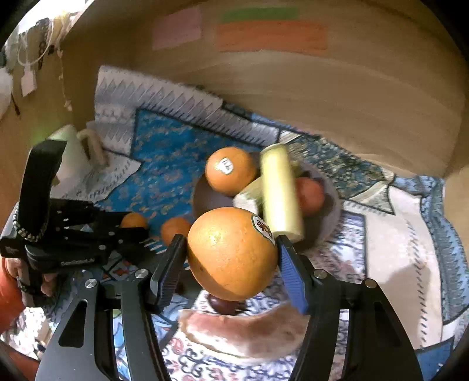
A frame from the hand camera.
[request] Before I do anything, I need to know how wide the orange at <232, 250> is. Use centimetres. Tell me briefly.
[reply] Maybe 5.0 centimetres.
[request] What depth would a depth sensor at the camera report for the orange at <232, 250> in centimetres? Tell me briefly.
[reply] Depth: 8.8 centimetres.
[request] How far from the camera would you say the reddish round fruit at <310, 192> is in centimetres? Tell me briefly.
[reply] Its depth is about 18.6 centimetres.
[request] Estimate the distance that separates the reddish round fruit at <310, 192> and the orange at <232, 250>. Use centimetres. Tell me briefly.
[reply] About 13.5 centimetres apart.
